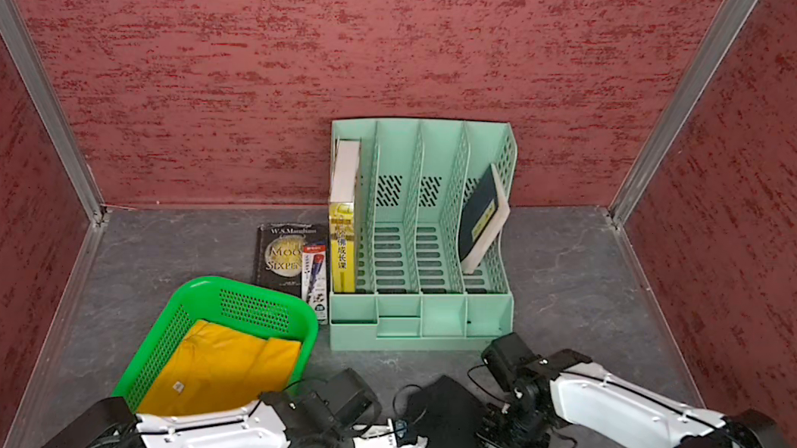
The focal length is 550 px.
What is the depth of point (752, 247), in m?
0.884
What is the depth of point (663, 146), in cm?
111.0
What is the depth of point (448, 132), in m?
1.035
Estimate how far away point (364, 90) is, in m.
1.034
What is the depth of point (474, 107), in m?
1.064
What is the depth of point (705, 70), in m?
0.982
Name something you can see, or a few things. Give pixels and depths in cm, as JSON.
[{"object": "pencil box", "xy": [314, 259], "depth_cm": 109.4}, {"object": "yellow book", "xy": [342, 200], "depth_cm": 86.7}, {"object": "dark green notebook", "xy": [485, 209], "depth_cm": 102.8}, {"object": "black moon book", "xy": [279, 244], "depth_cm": 113.9}]
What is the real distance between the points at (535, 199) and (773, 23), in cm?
52.1
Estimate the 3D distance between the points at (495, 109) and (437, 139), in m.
0.139
